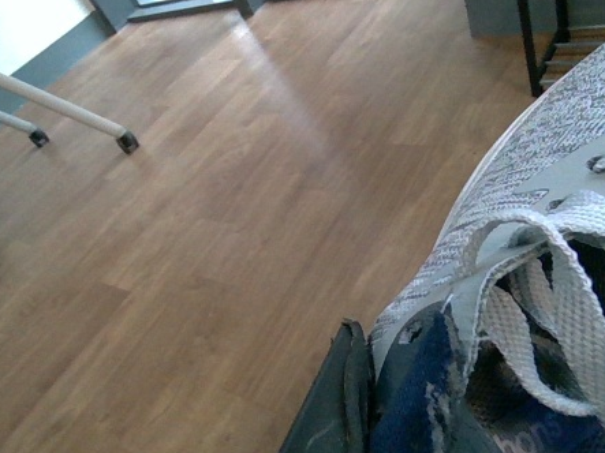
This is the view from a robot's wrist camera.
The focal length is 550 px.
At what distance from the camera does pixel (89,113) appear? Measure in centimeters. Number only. 144.5
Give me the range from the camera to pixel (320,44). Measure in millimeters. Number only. 1474
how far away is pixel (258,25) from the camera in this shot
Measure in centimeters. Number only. 177.3
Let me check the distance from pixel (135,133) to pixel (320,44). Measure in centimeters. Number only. 57.0
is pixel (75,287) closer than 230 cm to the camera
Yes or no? yes
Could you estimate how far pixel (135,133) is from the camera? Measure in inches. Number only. 60.6
